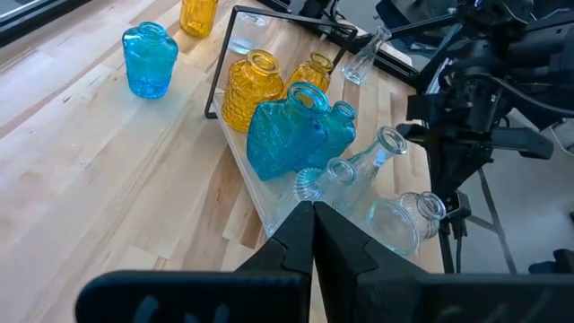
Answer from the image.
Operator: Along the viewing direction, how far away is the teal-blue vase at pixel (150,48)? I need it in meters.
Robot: 0.374
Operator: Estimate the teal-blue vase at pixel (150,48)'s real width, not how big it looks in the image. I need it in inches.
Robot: 2.6
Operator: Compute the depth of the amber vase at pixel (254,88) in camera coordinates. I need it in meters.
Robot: 0.354
